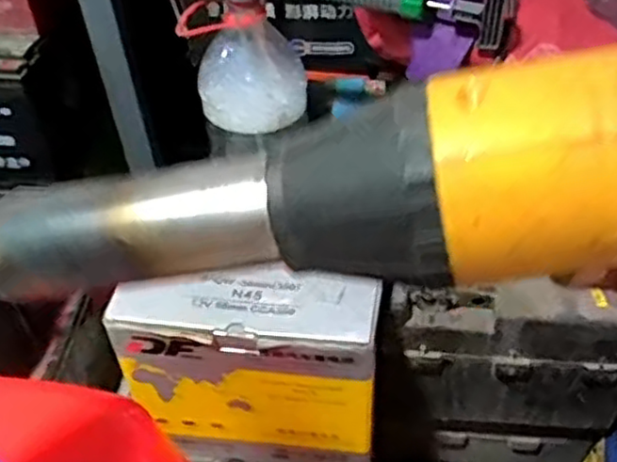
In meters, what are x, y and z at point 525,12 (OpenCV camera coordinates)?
(0.184, -0.184, 0.575)

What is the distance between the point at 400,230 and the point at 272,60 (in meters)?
0.524

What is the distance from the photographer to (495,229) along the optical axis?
0.547 feet

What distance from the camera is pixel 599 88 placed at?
0.163m

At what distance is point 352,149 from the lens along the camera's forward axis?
0.588ft

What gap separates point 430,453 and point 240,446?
0.881ft

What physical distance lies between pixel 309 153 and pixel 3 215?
2.691 ft

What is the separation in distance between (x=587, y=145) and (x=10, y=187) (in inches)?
35.74

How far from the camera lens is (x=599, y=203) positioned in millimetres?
160

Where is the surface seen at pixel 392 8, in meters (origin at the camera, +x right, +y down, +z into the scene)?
(0.071, -0.183, 0.575)

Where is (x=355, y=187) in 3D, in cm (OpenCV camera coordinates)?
(1.3, -1.1, 17.7)

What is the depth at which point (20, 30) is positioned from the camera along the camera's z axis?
0.855 m

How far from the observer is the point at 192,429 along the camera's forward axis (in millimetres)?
773

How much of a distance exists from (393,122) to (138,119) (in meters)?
0.807

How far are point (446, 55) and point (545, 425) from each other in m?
0.477

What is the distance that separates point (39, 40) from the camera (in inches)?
34.63

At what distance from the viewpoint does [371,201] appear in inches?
6.89

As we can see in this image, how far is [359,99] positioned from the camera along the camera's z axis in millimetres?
774
